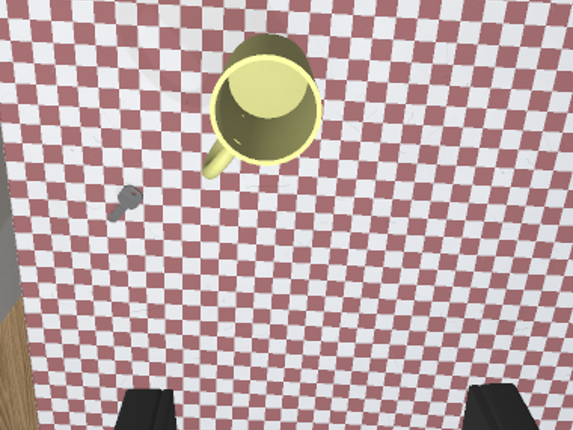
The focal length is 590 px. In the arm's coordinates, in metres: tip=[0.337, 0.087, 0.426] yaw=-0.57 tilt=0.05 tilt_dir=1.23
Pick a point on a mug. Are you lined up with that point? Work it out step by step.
Mug: at (263, 104)
Where the gripper would land: (289, 101)
Error right in the picture ≈ -0.020 m
Error up in the picture ≈ -0.002 m
Picture right, in the arm's axes = (cos(yaw), sin(yaw)) = (cos(-0.57), sin(-0.57)) = (0.842, -0.540)
Picture up, in the arm's axes = (-sin(yaw), cos(yaw)) = (0.540, 0.842)
Move = error right × picture right + error up × picture up = -0.020 × (0.842, -0.540) + (-0.002) × (0.540, 0.842) = (-0.018, 0.009) m
Goal = tip + move = (0.337, 0.087) + (-0.018, 0.009) = (0.319, 0.096) m
Distance to move = √((-0.018)² + 0.009²) = 0.02012 m
Lined up (within 0.02 m)? 0.02012 ≥ 0.02, so no
